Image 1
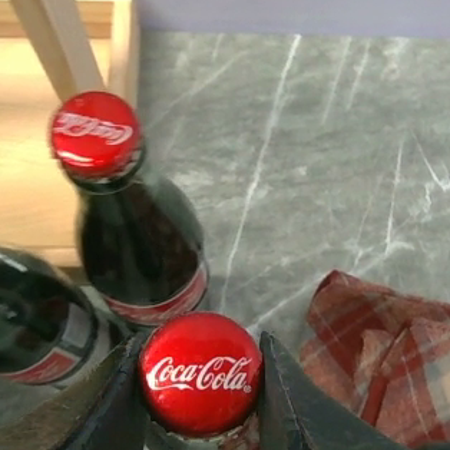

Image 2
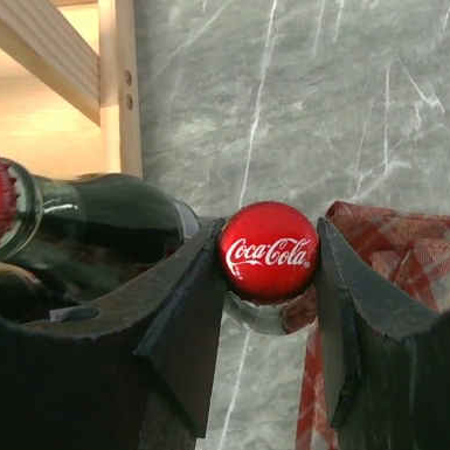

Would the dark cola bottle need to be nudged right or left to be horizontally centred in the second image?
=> Right
